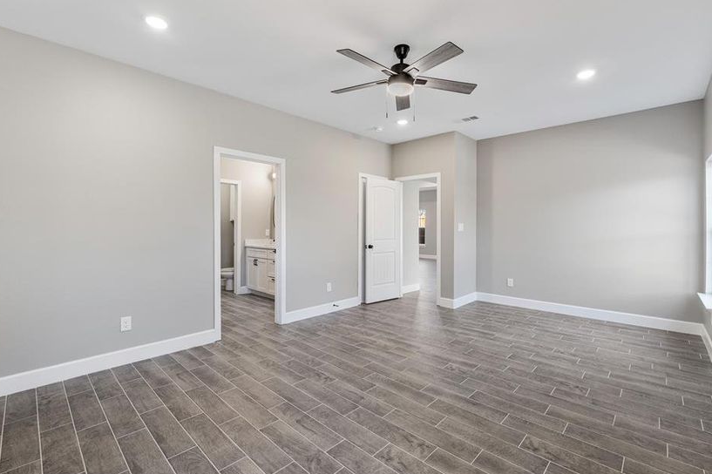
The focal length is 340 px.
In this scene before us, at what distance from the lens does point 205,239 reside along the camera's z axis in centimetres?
384

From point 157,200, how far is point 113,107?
2.97 feet

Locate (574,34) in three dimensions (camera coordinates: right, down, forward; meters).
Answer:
(1.72, -1.59, 2.63)

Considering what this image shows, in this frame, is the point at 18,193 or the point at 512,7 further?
the point at 18,193

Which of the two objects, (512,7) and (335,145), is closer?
(512,7)

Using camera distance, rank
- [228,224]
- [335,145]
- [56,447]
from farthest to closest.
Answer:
[228,224] > [335,145] > [56,447]

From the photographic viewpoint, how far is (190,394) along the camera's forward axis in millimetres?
2709

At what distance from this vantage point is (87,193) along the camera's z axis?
10.1 feet

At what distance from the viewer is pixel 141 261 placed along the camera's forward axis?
3386 millimetres

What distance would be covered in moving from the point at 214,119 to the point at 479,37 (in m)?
2.86

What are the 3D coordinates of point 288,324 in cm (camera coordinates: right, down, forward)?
(-88, 115, 457)

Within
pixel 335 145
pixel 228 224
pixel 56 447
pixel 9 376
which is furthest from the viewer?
pixel 228 224

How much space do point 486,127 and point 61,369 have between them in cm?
568

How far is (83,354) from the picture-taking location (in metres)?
3.07

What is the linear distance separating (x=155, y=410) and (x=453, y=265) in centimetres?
426

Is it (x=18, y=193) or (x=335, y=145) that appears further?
(x=335, y=145)

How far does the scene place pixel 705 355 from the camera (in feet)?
11.1

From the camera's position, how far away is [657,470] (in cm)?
181

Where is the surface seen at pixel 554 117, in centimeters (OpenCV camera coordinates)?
(274, -165, 463)

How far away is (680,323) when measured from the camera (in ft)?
13.5

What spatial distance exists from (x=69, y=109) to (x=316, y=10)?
90.0 inches

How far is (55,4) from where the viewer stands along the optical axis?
2.43m

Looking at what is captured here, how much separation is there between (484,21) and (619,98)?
8.38ft
